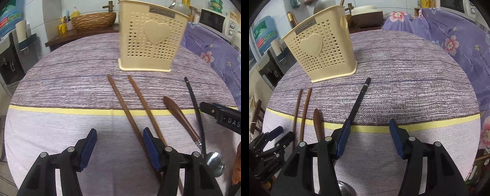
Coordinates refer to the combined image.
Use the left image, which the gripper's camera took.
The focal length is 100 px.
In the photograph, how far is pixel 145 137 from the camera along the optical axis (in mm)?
105

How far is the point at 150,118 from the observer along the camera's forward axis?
5.52 inches

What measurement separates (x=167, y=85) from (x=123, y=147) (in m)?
0.152

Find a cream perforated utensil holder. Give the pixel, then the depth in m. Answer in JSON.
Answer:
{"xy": [152, 41], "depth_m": 0.167}

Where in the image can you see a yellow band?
(62,110)

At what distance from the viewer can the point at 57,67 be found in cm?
23.8

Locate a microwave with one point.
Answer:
(217, 25)

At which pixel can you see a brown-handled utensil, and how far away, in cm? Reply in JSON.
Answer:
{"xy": [179, 115], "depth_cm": 13.6}

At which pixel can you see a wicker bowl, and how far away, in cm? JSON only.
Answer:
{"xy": [93, 20], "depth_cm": 54.1}

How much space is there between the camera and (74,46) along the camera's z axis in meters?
0.342

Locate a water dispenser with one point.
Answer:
(7, 60)

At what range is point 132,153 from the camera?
0.107 m

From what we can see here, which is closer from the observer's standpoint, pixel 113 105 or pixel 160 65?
pixel 113 105

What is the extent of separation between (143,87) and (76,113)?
0.127 meters

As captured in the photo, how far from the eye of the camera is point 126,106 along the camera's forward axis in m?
0.153

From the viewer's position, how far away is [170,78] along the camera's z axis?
0.697 ft

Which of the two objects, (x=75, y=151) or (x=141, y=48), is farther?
(x=141, y=48)

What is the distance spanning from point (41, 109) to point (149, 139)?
7.16 inches

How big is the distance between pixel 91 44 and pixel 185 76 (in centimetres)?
35.5

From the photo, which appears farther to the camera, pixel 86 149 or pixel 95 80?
pixel 95 80

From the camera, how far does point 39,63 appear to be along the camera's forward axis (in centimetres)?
26.8

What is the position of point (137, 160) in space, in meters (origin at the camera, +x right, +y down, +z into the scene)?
(0.020, 0.074, 0.101)

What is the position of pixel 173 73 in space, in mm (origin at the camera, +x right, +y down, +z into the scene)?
(137, -66, 230)
